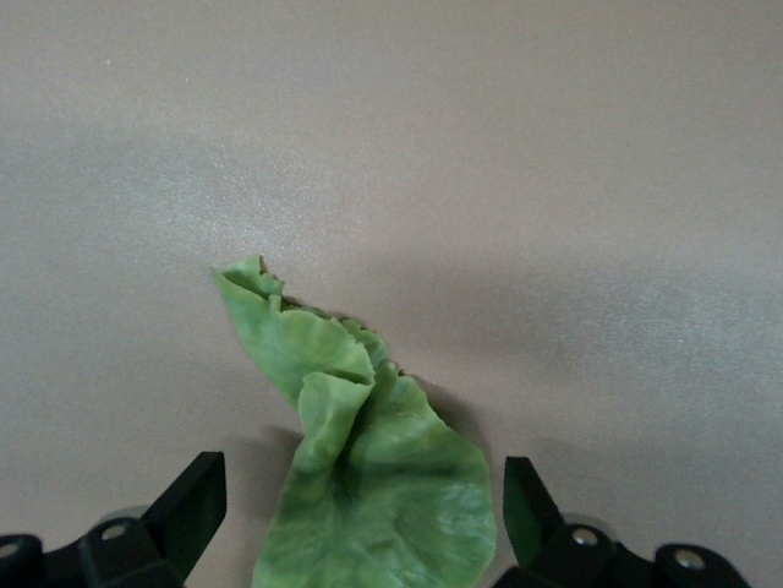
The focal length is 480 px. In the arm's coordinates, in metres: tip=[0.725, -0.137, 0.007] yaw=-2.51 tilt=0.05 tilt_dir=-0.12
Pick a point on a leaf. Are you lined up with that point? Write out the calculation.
Leaf: at (367, 478)
Going straight down, the gripper lands at: (365, 478)
Error right in the picture ≈ 0.001 m
Error up in the picture ≈ 0.000 m
Picture right, in the arm's axes = (cos(yaw), sin(yaw)) = (cos(-2.51), sin(-2.51)) = (-0.807, -0.590)
Picture up, in the arm's axes = (-sin(yaw), cos(yaw)) = (0.590, -0.807)
Move = error right × picture right + error up × picture up = 0.001 × (-0.807, -0.590) + 0.000 × (0.590, -0.807) = (-0.001, -0.001) m
Goal = tip + move = (0.725, -0.137) + (-0.001, -0.001) = (0.724, -0.138) m
Distance to move = √((-0.001)² + (-0.001)²) = 0.001 m
Lined up (within 0.02 m)? 0.001 < 0.02, so yes
